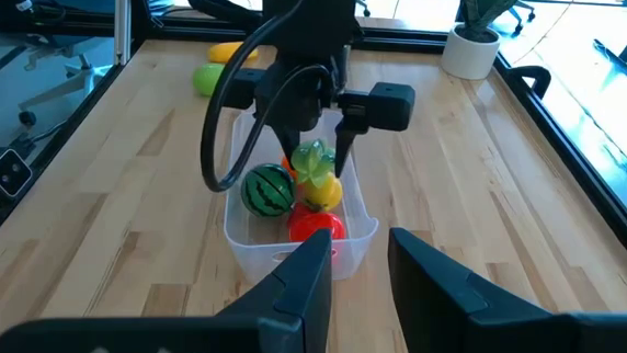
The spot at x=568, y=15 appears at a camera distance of 316.5cm.
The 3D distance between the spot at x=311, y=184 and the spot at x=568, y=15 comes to 393.5cm.
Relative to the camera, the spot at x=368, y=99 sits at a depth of 33.5cm.
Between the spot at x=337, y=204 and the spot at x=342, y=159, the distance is 5.5cm.
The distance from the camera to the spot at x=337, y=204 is 40.1cm.
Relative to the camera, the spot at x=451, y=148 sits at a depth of 52.7cm.
